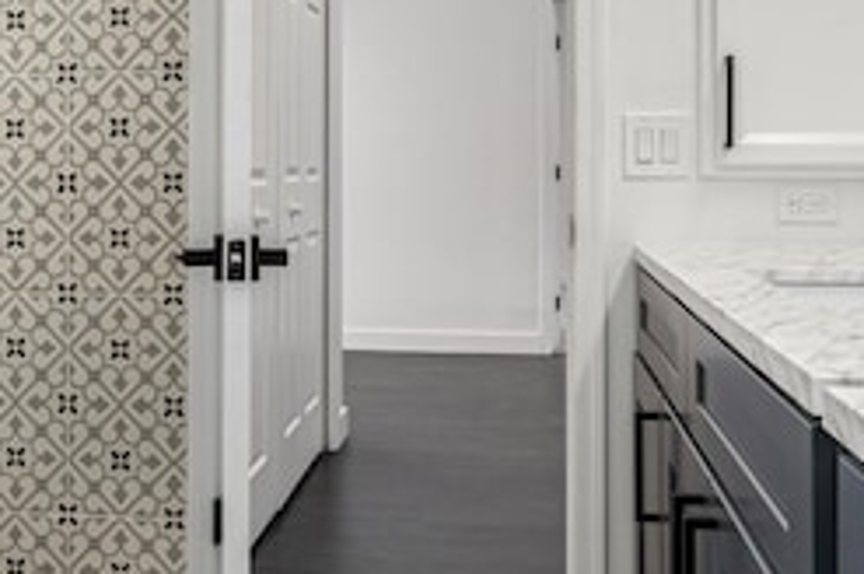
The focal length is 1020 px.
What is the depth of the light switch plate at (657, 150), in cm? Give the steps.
Endpoints: (622, 146), (692, 146)
Physical size ≈ 14.5 cm
Apparent size = 692 - 622 = 70 px
Distance from the camera = focal length × physical size / apparent size = 1020 × 14.5 / 70 = 211.3 cm
